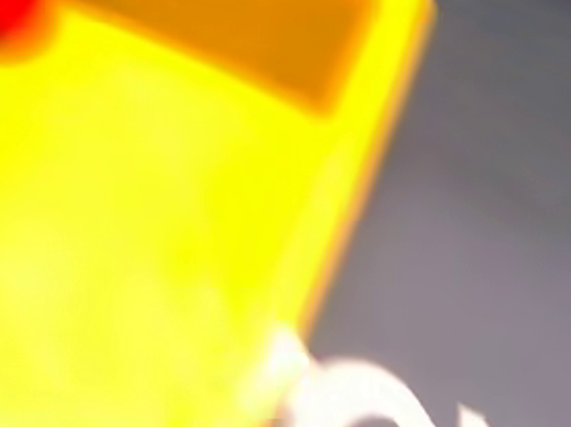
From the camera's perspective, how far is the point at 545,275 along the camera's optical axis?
23.9 cm

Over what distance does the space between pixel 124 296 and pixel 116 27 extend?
0.10 m

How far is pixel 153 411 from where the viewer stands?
0.19 meters

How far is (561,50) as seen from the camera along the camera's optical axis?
29.4 cm

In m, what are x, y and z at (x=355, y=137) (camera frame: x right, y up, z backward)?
(0.017, 0.019, -0.180)

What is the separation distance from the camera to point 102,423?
18.3 centimetres

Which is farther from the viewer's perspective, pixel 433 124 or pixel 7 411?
pixel 433 124

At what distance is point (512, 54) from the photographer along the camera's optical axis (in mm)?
287

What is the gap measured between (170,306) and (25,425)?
51mm

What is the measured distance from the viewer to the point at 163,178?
0.22m

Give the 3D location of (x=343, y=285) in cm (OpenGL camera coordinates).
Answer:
(1.8, -2.2, -22.1)

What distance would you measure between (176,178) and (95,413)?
77 millimetres

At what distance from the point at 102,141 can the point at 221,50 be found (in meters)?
0.05

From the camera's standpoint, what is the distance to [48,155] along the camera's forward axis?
0.22 m

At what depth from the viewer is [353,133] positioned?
180 mm

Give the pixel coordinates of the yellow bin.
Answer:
(365,161)
